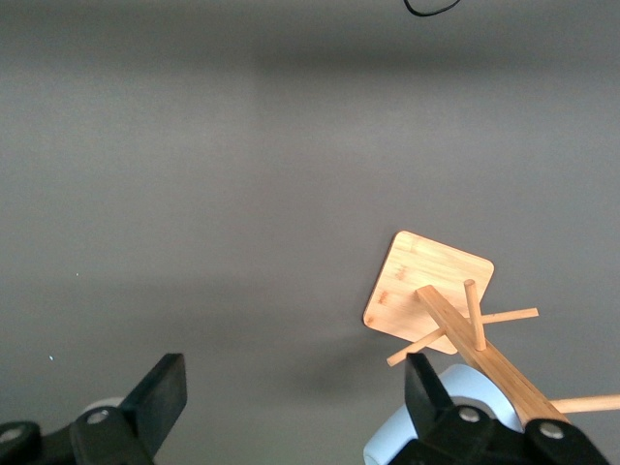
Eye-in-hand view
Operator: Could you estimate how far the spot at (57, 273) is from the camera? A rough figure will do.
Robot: 589 millimetres
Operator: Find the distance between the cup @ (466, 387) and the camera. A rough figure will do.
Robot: 292 millimetres
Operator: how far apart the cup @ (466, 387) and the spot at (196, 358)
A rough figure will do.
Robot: 451 millimetres
